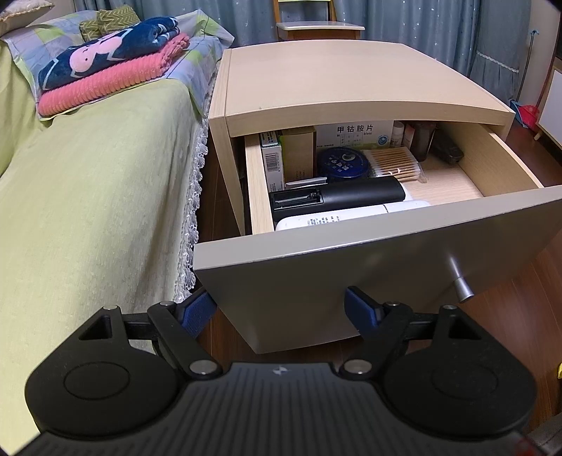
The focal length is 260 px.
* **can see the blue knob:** 0
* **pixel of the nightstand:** (351,81)
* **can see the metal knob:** 1
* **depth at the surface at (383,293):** 14.1 centimeters
